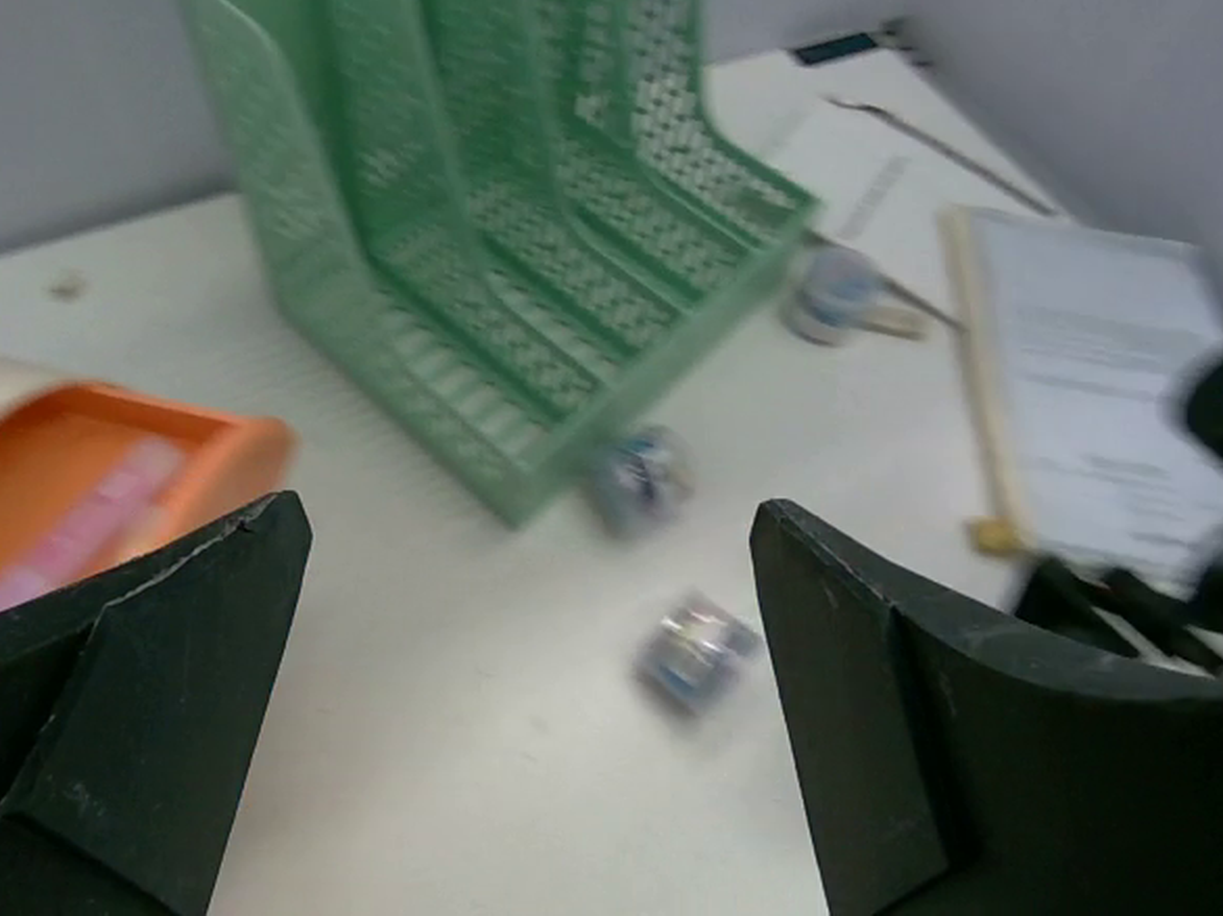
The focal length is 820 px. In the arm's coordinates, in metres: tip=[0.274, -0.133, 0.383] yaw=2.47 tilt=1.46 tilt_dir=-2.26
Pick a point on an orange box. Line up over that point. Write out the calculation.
Orange box: at (69, 520)
Spot straight below the gripper: (482, 809)
Gap right in the picture ≈ -0.175 m
Gap up in the picture ≈ 0.077 m
Picture right, in the arm's axes = (cos(yaw), sin(yaw)) = (cos(2.47), sin(2.47)) = (-0.783, 0.622)
Picture up, in the arm's axes = (-sin(yaw), cos(yaw)) = (-0.622, -0.783)
Move = gap right × picture right + gap up × picture up = -0.175 × (-0.783, 0.622) + 0.077 × (-0.622, -0.783) = (0.089, -0.169) m
Target = tip + move = (0.274, -0.133) + (0.089, -0.169) = (0.363, -0.302) m
Length of the move = √(0.089² + (-0.169)²) = 0.191 m
Lined up already (within 0.02 m)? 0.191 ≥ 0.02, so no
